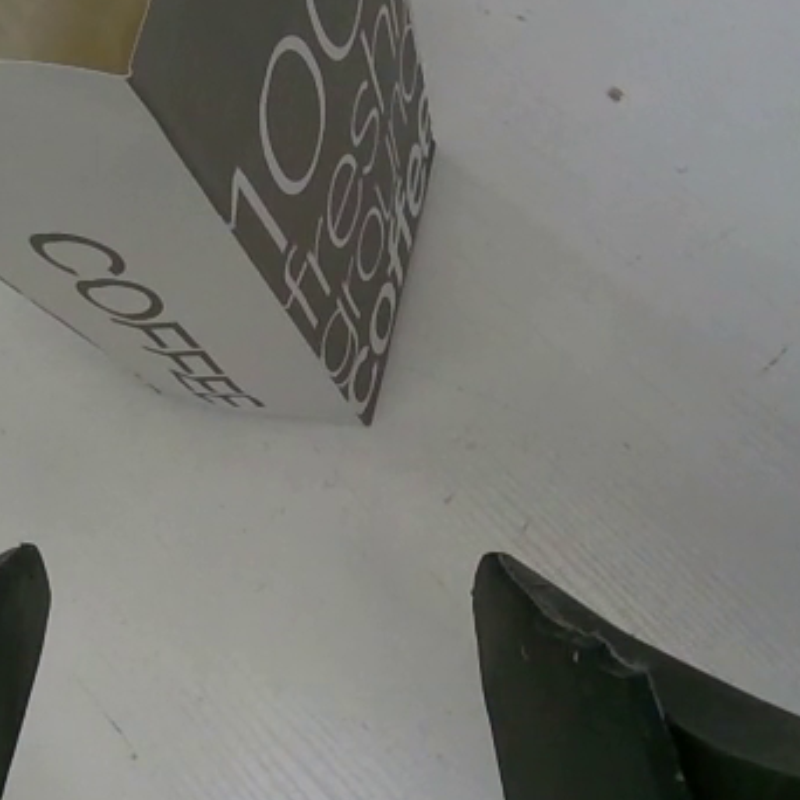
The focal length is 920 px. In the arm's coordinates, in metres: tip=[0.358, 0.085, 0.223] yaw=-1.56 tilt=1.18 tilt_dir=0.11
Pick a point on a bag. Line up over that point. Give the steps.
Bag: pixel (169, 129)
Where the gripper would land: (408, 665)
Offset right in the picture ≈ -0.020 m
Offset up in the picture ≈ 0.089 m
Picture right, in the arm's axes = (cos(yaw), sin(yaw)) = (cos(-1.56), sin(-1.56)) = (0.011, -1.000)
Picture up, in the arm's axes = (-sin(yaw), cos(yaw)) = (1.000, 0.011)
Move = offset right × picture right + offset up × picture up = -0.020 × (0.011, -1.000) + 0.089 × (1.000, 0.011) = (0.089, 0.021) m
Target = tip + move = (0.358, 0.085) + (0.089, 0.021) = (0.447, 0.106) m
Length of the move = √(0.089² + 0.021²) = 0.091 m
Lined up before the move (within 0.02 m)? 0.091 ≥ 0.02, so no
